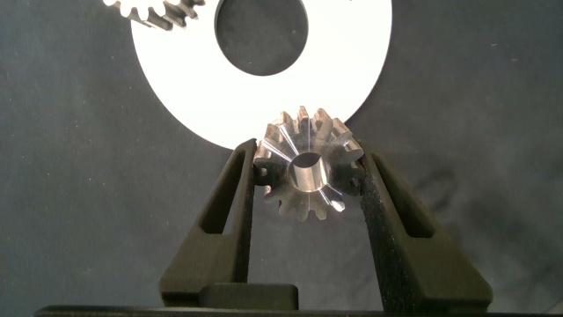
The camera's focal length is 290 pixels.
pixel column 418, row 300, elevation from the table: 120 mm
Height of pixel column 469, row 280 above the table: 118 mm
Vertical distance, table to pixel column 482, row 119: 0 mm
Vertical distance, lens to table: 172 mm
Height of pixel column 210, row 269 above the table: 113 mm
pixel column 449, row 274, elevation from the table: 116 mm
